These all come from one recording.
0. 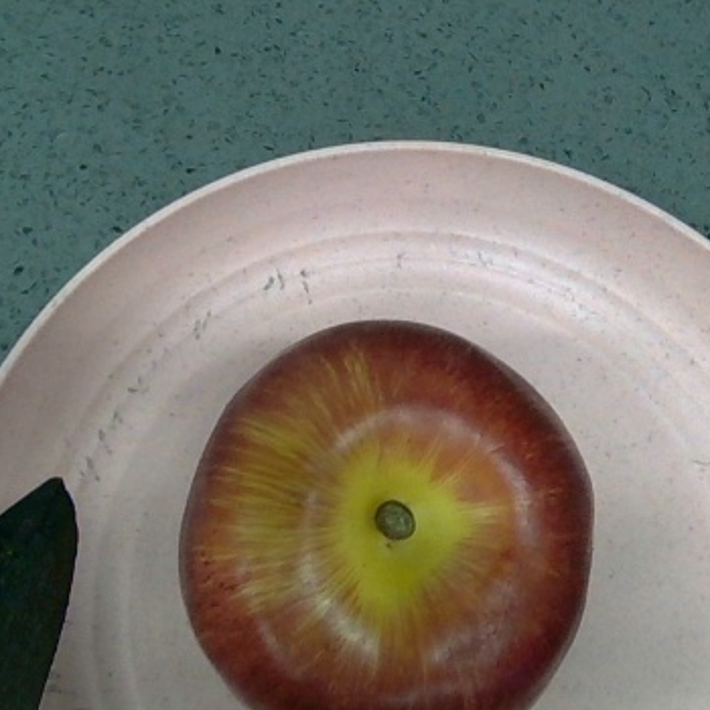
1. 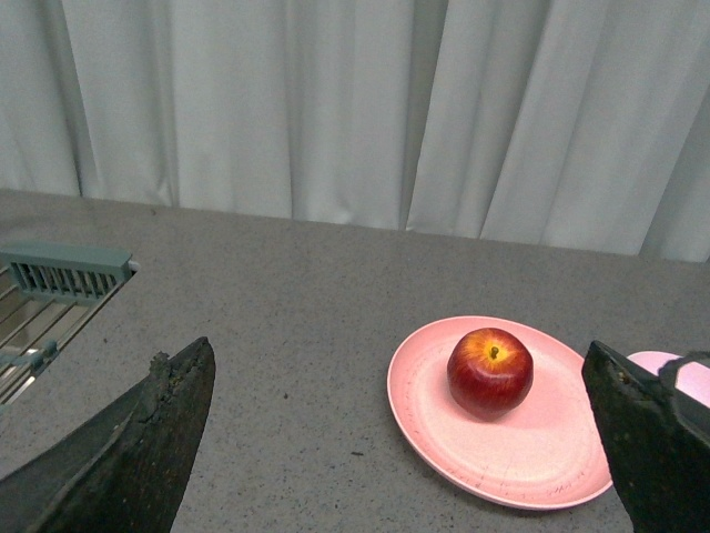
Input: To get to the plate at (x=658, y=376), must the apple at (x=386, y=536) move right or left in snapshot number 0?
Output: right
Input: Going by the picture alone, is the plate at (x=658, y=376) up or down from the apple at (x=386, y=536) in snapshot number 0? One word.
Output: up
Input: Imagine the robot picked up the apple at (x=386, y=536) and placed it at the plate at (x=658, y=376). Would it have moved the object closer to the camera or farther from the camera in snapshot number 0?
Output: farther
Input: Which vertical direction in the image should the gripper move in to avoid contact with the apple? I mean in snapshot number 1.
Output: up
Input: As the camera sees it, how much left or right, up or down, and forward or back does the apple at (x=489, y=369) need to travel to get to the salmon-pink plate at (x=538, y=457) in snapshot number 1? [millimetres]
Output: 46 millimetres right, 82 millimetres down, 2 millimetres forward
